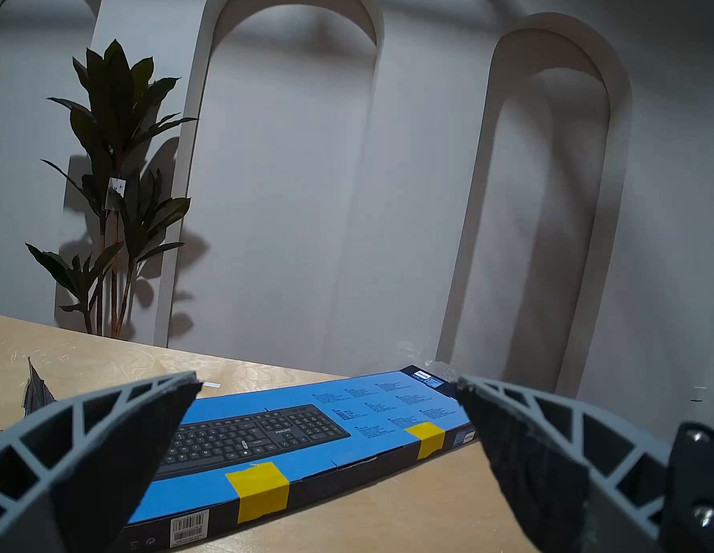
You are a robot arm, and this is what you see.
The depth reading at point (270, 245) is 1.86m.
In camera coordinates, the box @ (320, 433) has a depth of 0.38m.
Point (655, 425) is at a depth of 2.04m.
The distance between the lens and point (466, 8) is 1.64m.
